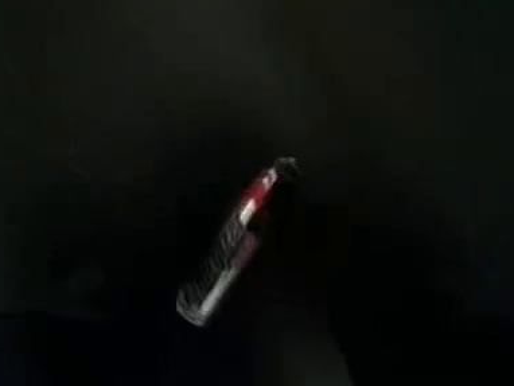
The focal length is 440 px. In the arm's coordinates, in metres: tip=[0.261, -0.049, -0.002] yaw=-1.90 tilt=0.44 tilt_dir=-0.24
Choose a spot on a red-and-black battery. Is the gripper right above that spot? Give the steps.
Red-and-black battery: at (202, 292)
Spot straight below the gripper: (241, 223)
Gap right in the image: about -0.010 m
Gap up in the image: about -0.017 m
Image right, in the arm's axes = (cos(yaw), sin(yaw)) = (cos(-1.90), sin(-1.90)) = (-0.323, -0.946)
Image up, in the arm's axes = (-sin(yaw), cos(yaw)) = (0.946, -0.323)
Move = gap right * image right + gap up * image up = -0.010 * (-0.323, -0.946) + (-0.017) * (0.946, -0.323) = (-0.013, 0.015) m
New position = tip + move = (0.261, -0.049) + (-0.013, 0.015) = (0.248, -0.034) m
Distance to move = sqrt((-0.013)^2 + 0.015^2) = 0.01985 m
Lined up (within 0.02 m)? 0.01985 < 0.02, so yes
